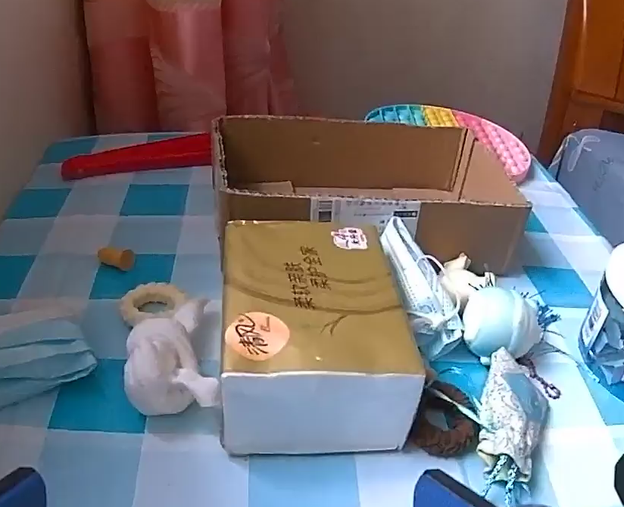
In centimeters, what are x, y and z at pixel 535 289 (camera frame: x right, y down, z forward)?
(17.3, 2.3, 41.3)

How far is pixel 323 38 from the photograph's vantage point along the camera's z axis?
1.180 m

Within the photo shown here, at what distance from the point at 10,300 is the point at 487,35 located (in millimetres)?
1179

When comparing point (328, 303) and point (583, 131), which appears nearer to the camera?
point (328, 303)

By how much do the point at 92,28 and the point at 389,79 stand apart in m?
0.765

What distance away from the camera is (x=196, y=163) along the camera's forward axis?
0.528 meters

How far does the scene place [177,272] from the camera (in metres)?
0.389

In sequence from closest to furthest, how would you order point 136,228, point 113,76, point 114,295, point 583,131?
point 114,295
point 136,228
point 113,76
point 583,131

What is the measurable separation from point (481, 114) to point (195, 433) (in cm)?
122.3

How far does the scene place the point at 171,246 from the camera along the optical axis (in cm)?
41.5

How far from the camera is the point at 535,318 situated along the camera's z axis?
0.324 meters

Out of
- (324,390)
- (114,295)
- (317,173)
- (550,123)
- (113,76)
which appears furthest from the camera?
(550,123)

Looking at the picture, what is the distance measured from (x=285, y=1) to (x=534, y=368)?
101.5 centimetres

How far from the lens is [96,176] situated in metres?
0.501

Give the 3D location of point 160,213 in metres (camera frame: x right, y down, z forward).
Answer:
(-0.123, -0.035, 0.453)

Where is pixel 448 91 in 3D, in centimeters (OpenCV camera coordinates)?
(32.7, -38.5, 127.5)

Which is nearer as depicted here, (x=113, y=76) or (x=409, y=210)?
(x=409, y=210)

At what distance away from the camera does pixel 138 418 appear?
0.279 m

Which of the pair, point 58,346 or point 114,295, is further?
point 114,295

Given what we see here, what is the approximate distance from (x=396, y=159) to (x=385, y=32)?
81.3 cm

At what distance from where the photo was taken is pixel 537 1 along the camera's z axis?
3.761ft

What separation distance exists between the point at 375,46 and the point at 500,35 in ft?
0.985

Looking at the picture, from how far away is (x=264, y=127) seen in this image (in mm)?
460
